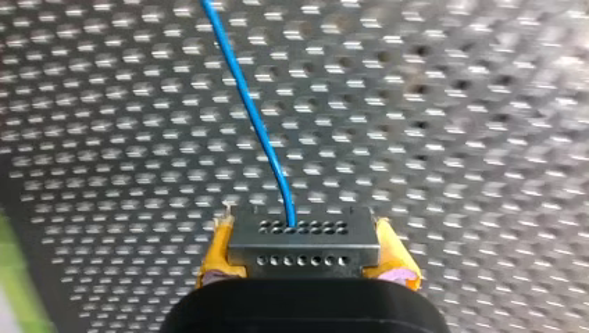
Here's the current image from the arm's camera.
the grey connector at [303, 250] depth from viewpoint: 113 mm
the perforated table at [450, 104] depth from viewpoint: 219 mm
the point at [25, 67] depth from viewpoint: 271 mm
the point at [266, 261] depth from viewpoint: 115 mm
